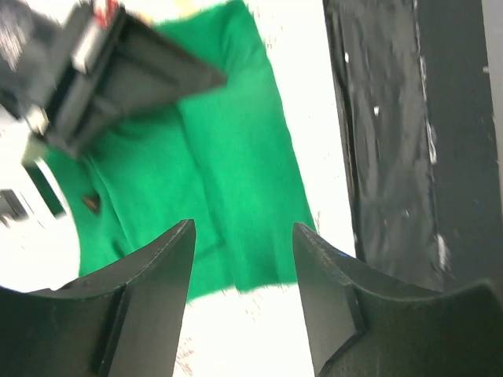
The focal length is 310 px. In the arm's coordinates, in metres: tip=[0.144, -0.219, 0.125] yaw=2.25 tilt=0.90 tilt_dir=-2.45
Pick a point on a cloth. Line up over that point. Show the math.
Cloth: at (210, 160)
Going straight down, the gripper lands at: (245, 217)
Offset right in the image: about -0.027 m
Offset up in the image: about 0.044 m
Image right, in the arm's axes = (cos(yaw), sin(yaw)) = (cos(2.25), sin(2.25)) = (-0.628, 0.778)
Image up, in the arm's axes = (-sin(yaw), cos(yaw)) = (-0.778, -0.628)
Move = offset right * image right + offset up * image up = -0.027 * (-0.628, 0.778) + 0.044 * (-0.778, -0.628) = (-0.017, -0.049) m
New position = tip + move = (0.144, -0.219) + (-0.017, -0.049) = (0.127, -0.268) m
Length of the move = sqrt((-0.017)^2 + (-0.049)^2) = 0.052 m
Lined up to begin with (within 0.02 m)? 0.052 >= 0.02, so no
